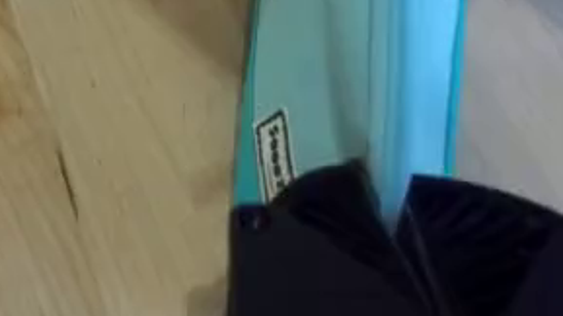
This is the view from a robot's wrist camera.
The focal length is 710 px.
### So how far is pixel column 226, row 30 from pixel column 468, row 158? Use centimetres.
~11.7 cm

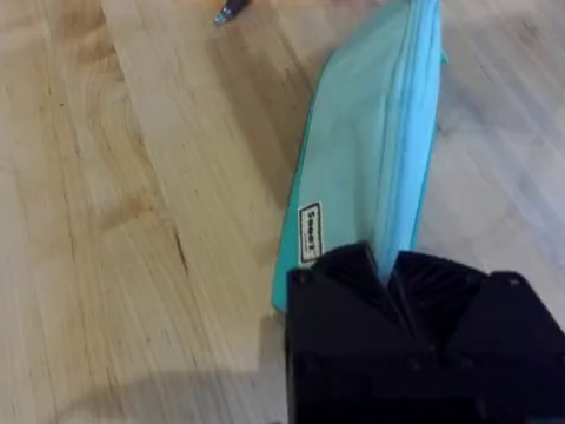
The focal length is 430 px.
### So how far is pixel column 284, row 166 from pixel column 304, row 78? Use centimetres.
~8.3 cm

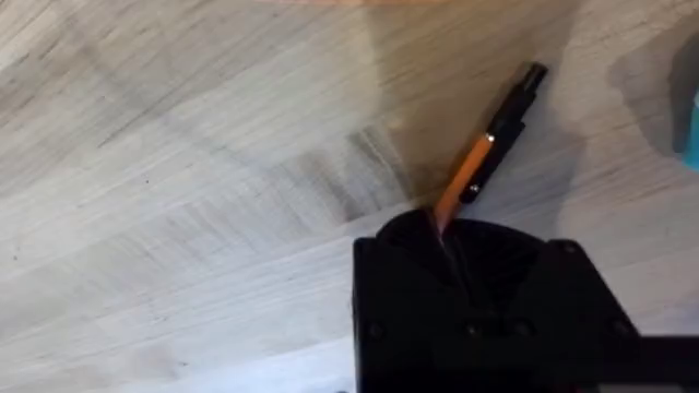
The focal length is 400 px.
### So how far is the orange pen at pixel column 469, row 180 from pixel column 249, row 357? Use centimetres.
~20.1 cm

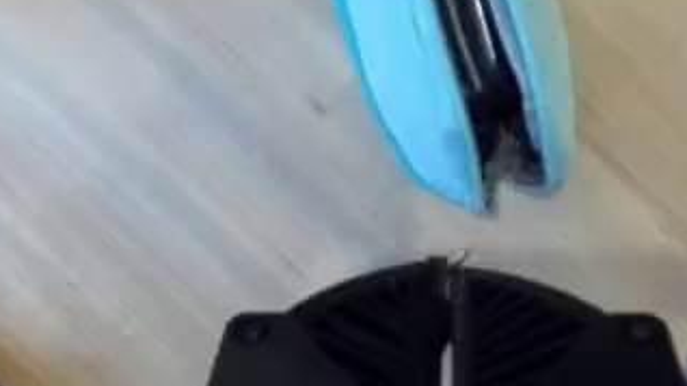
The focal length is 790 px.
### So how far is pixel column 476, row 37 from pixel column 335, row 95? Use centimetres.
~10.3 cm

